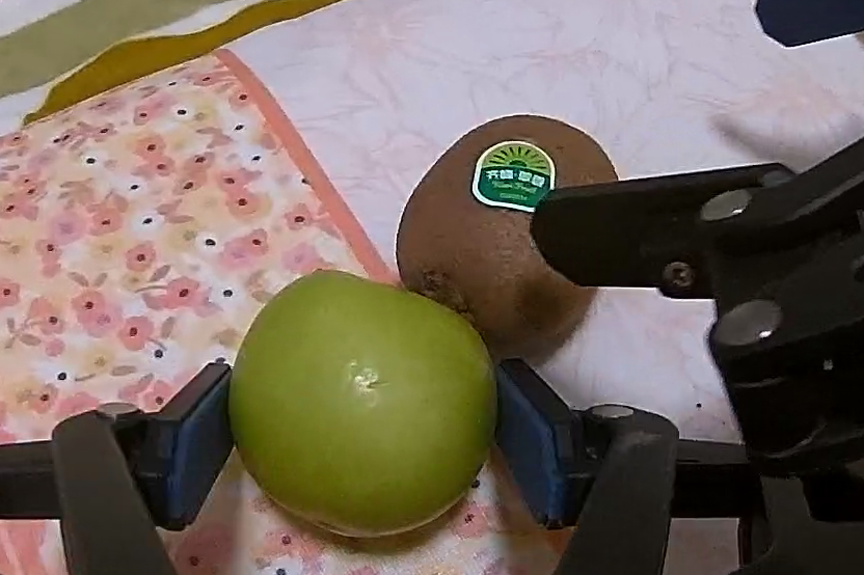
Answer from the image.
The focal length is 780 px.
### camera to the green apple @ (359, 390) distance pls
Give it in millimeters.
124 mm

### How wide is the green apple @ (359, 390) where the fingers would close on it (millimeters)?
47 mm

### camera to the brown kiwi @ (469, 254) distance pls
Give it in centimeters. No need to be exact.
16 cm

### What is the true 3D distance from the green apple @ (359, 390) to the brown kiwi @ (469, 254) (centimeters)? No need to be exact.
5 cm

